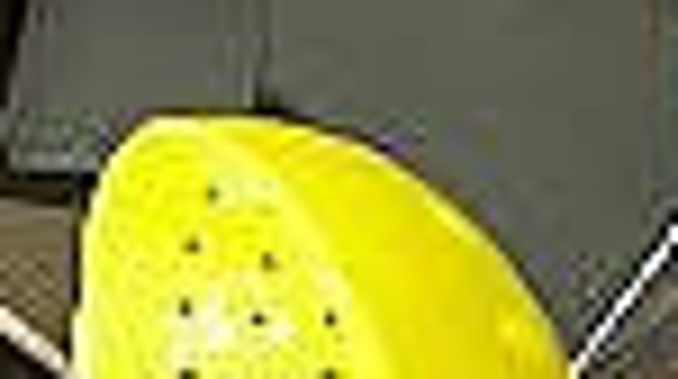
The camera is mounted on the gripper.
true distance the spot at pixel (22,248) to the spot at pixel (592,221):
25.7 cm
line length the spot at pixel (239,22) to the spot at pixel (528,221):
22.4 cm
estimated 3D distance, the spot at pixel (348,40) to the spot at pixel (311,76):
2.8 cm
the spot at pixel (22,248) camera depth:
31.8 cm
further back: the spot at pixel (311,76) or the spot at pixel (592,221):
the spot at pixel (311,76)
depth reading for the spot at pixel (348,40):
45.7 cm
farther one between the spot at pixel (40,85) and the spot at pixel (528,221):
the spot at pixel (40,85)
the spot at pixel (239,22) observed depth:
51.4 cm
